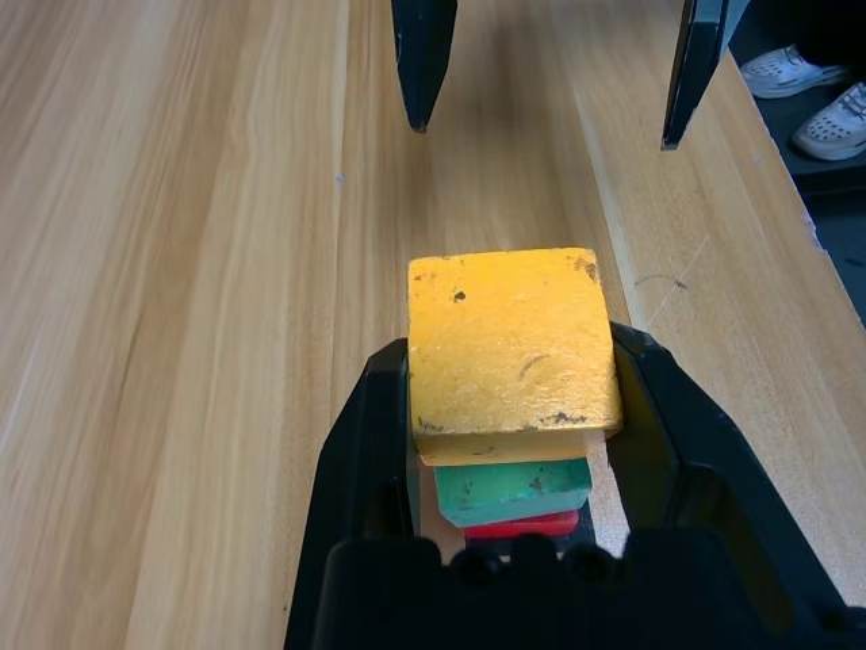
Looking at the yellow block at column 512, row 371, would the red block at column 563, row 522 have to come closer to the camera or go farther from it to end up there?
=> closer
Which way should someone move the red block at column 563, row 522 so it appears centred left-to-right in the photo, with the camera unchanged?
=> left
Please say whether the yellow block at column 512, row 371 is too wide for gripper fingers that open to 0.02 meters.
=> yes
